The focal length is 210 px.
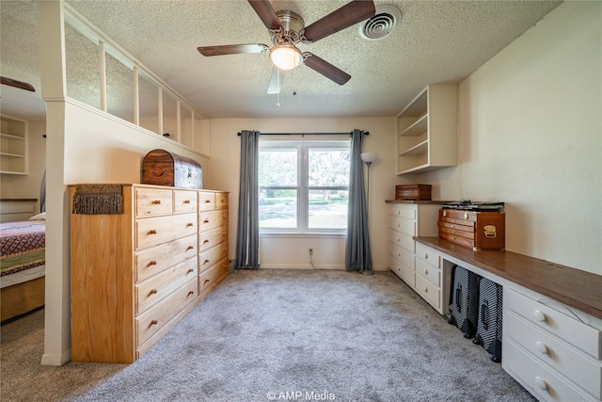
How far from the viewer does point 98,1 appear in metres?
1.37

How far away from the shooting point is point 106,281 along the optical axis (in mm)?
1396

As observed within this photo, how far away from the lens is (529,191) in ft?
5.16

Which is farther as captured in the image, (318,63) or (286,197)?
(286,197)

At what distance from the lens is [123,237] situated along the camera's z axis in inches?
54.9

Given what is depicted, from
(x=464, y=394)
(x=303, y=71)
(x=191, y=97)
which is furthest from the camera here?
(x=191, y=97)

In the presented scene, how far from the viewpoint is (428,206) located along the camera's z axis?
236cm

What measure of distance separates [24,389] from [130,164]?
160 cm

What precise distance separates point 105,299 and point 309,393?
1.45 m

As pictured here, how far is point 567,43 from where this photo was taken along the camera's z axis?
1326mm

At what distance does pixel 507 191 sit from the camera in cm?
176

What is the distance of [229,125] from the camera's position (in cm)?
336

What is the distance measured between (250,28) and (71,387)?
2.60 metres

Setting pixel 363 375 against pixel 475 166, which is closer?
pixel 363 375

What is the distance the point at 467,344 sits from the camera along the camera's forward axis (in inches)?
62.4

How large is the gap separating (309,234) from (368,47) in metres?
2.45

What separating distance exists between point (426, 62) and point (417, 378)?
253 cm

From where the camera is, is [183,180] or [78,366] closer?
[78,366]

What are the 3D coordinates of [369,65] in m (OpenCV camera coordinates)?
(0.65, -1.30, 1.99)

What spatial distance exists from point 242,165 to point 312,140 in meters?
1.18

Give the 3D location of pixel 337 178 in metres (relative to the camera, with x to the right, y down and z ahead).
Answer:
(0.59, -0.37, 3.40)

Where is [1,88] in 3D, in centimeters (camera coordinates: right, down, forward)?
(-378, -141, 262)

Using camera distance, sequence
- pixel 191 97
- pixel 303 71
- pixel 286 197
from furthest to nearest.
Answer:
pixel 286 197, pixel 191 97, pixel 303 71
